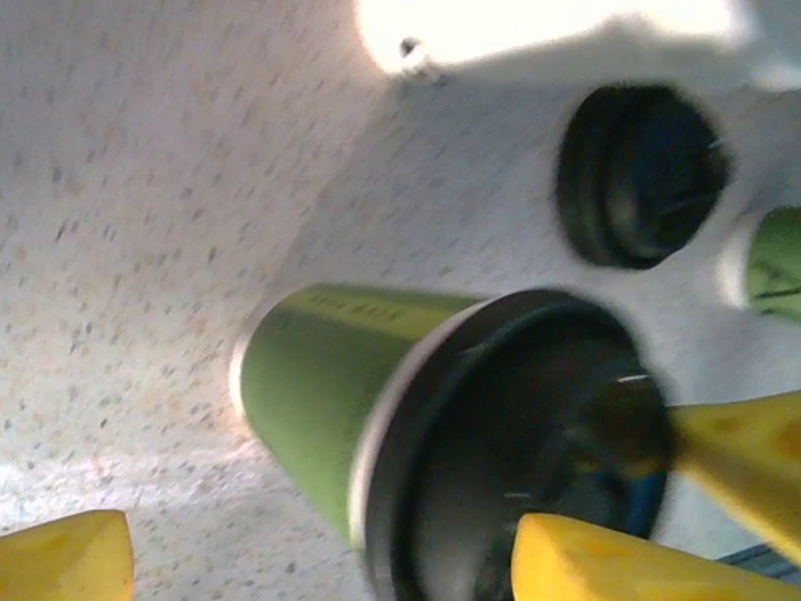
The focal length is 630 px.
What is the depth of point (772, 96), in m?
0.37
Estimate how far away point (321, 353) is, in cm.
16.5
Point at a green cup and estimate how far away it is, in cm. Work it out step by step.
Position in the image: (772, 262)
Edges: (772, 210), (772, 313)
Size in the image = 313 - 210 = 103 px
Actual size: about 6.0 cm
Distance from the camera = focal length * actual size / size in the image = 630 * 6.0 / 103 = 36.7 cm
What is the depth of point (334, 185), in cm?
22.8
